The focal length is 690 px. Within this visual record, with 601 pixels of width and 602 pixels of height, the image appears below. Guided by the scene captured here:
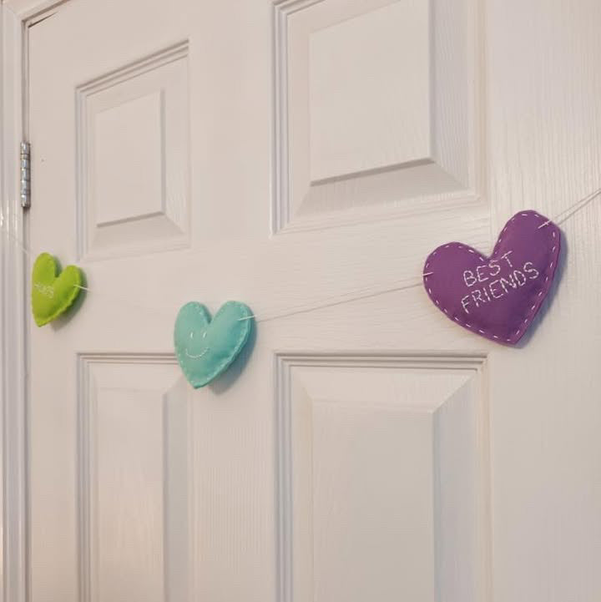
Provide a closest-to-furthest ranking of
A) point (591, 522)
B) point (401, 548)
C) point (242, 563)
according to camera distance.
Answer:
1. point (591, 522)
2. point (401, 548)
3. point (242, 563)

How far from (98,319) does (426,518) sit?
471 mm

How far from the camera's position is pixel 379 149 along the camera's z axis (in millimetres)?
608

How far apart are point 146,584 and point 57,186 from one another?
50cm

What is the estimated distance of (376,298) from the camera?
60 centimetres

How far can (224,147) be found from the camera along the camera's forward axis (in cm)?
71

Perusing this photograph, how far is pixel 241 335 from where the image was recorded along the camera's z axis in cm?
68

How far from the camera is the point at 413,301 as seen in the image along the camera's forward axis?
1.92ft

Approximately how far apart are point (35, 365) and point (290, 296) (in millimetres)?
450

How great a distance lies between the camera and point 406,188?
60cm

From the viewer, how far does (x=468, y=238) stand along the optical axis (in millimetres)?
555

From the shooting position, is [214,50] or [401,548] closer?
[401,548]

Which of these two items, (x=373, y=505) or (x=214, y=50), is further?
(x=214, y=50)

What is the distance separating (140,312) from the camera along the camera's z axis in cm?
79

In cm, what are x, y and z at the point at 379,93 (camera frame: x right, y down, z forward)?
(7, -18, 61)

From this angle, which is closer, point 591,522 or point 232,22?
point 591,522

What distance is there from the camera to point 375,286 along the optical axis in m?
0.61

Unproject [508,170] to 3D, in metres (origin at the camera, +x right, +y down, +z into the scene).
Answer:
(0.16, -0.10, 0.54)

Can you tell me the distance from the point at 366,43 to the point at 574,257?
0.88 ft

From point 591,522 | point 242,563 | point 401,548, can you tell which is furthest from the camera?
point 242,563

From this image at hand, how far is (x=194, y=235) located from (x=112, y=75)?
25 centimetres

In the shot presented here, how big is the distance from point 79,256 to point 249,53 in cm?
35

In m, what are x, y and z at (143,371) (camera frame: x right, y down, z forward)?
(-0.18, 0.08, 0.79)
